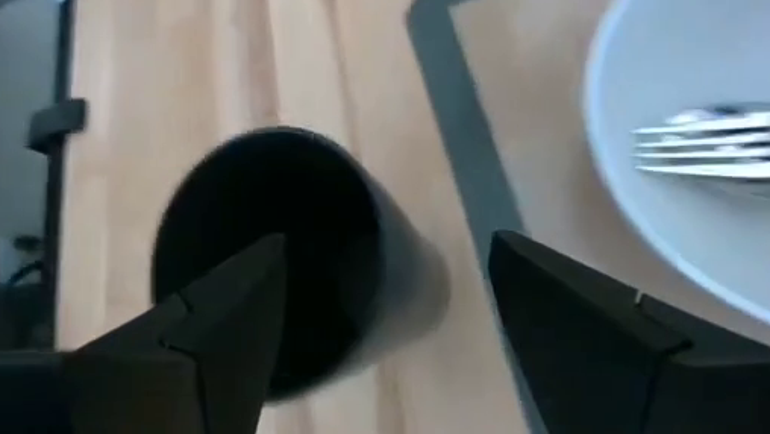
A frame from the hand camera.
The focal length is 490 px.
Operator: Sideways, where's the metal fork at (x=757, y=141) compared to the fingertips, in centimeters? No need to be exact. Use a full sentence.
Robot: With respect to the gripper tips, the lateral displacement of the metal fork at (x=757, y=141) is 15 centimeters to the right.
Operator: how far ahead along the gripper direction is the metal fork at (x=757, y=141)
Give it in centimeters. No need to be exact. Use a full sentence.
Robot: The along-axis distance from the fingertips to the metal fork at (x=757, y=141) works out to 8 centimeters.
